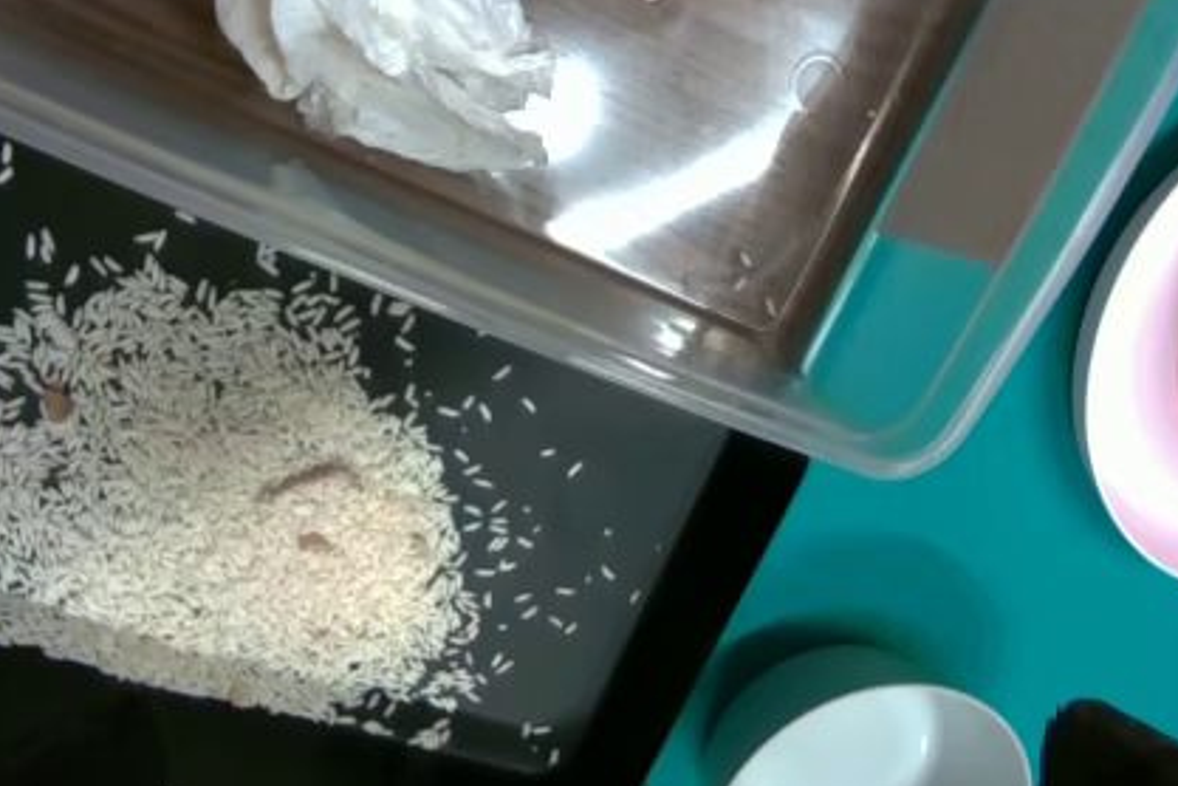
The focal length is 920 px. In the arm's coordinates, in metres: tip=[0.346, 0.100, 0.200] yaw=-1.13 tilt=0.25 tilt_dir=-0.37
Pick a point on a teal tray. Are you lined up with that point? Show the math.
Teal tray: pixel (964, 564)
Going straight down, the gripper lands at: (487, 336)
Gap right in the picture ≈ 0.176 m
Gap up in the picture ≈ -0.093 m
Picture right, in the arm's axes = (cos(yaw), sin(yaw)) = (cos(-1.13), sin(-1.13)) = (0.427, -0.904)
Picture up, in the arm's axes = (-sin(yaw), cos(yaw)) = (0.904, 0.427)
Move = gap right · picture right + gap up · picture up = 0.176 · (0.427, -0.904) + (-0.093) · (0.904, 0.427) = (-0.009, -0.199) m
Goal = tip + move = (0.346, 0.100) + (-0.009, -0.199) = (0.337, -0.099) m
Length of the move = √((-0.009)² + (-0.199)²) = 0.199 m
Lined up (within 0.02 m)? 0.199 ≥ 0.02, so no
